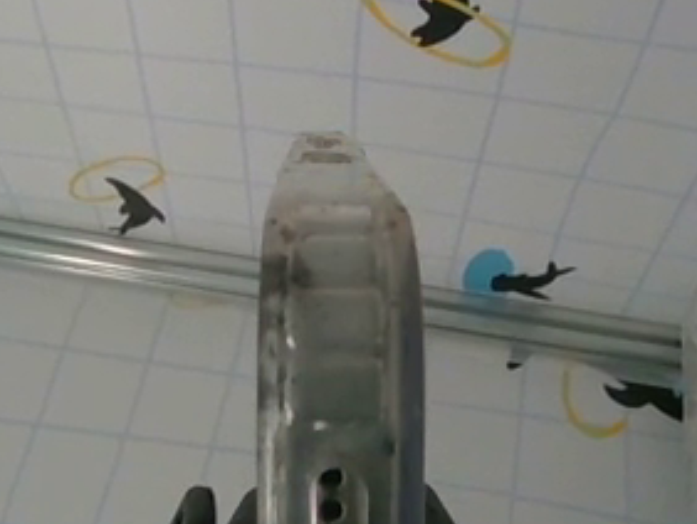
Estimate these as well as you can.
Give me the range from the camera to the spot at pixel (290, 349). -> about 69 mm
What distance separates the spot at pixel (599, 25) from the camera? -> about 589 mm
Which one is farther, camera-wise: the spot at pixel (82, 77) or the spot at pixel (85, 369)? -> the spot at pixel (85, 369)
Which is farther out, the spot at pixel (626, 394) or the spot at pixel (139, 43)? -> the spot at pixel (626, 394)
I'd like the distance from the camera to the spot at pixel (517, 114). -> about 669 mm
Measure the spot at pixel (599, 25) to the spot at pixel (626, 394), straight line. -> about 386 mm
